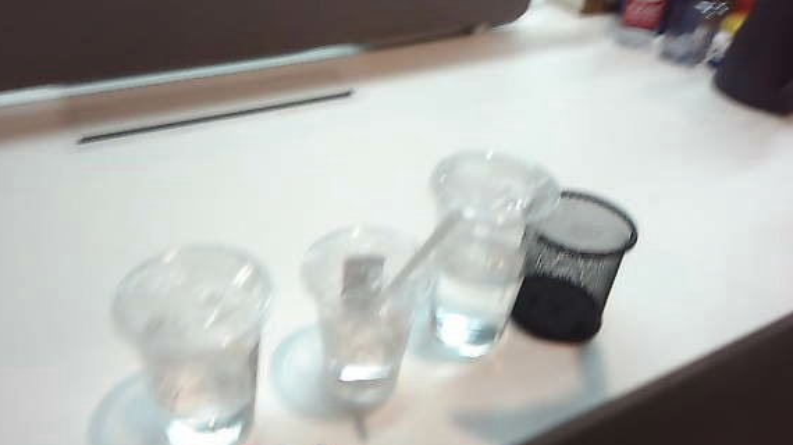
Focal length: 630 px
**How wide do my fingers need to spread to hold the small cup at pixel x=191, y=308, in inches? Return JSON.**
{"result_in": 3.1}

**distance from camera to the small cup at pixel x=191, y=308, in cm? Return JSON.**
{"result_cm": 38.5}

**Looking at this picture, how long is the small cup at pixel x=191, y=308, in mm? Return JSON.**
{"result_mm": 138}

